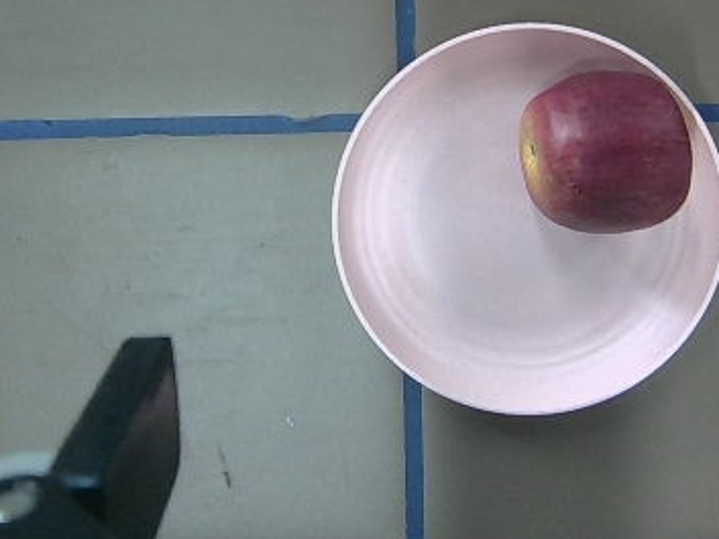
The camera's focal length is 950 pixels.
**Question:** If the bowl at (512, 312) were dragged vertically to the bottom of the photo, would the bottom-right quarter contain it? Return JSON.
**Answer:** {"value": "yes"}

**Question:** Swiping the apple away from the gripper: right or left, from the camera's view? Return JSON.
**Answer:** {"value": "right"}

